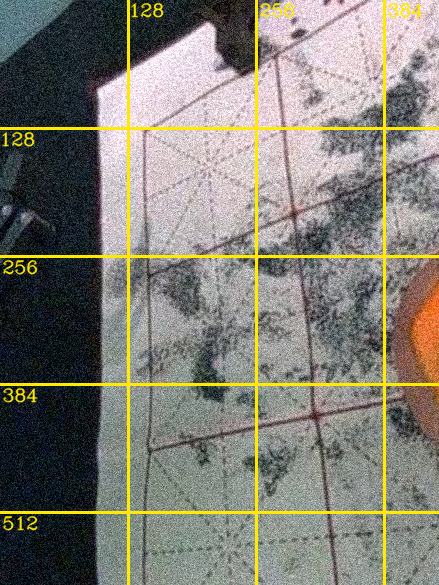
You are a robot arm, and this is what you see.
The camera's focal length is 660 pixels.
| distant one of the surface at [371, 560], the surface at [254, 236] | the surface at [254, 236] |
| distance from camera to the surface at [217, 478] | 306 millimeters |
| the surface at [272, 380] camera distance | 301 millimeters |
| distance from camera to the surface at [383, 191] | 288 millimeters |
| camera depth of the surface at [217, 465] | 308 millimeters |
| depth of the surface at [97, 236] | 414 millimeters |
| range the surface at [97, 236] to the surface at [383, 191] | 194 millimeters |
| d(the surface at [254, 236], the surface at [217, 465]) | 113 millimeters |
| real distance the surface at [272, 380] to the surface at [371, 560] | 88 millimeters |
